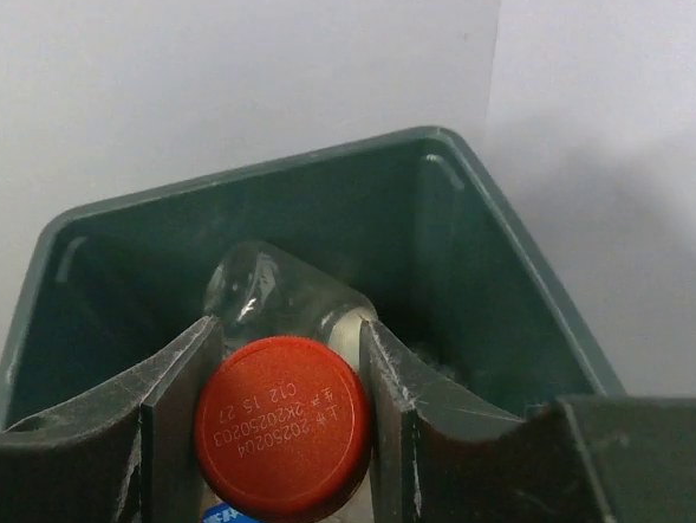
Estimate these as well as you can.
<question>Give me the side offset to the bin @ (x=385, y=207), measured from the fingertips. Measure in centimeters.</question>
<answer>5.6 cm to the right</answer>
<question>Determine whether the bottle @ (x=273, y=298) is positioned to the right of the gripper in the frame.</question>
<answer>no</answer>
<question>How far is it, along the gripper's heading, from the fingertips to the bottle @ (x=273, y=298) in centimeters?</question>
<answer>11.7 cm</answer>
